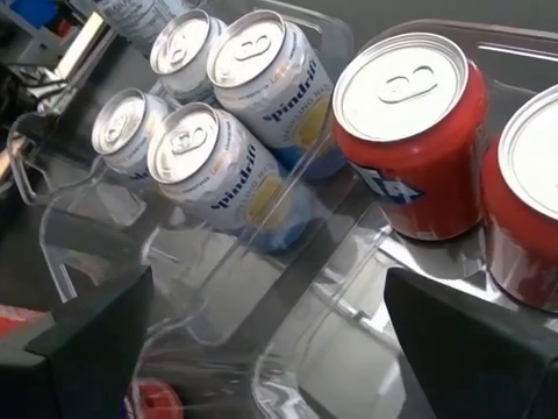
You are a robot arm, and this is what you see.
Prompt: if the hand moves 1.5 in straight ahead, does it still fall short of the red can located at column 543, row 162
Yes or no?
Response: no

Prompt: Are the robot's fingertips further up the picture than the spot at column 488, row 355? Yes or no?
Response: yes

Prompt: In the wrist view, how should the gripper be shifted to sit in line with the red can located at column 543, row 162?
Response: right 3.6 in / up 1.1 in

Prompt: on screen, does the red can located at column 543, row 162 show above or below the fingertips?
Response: above

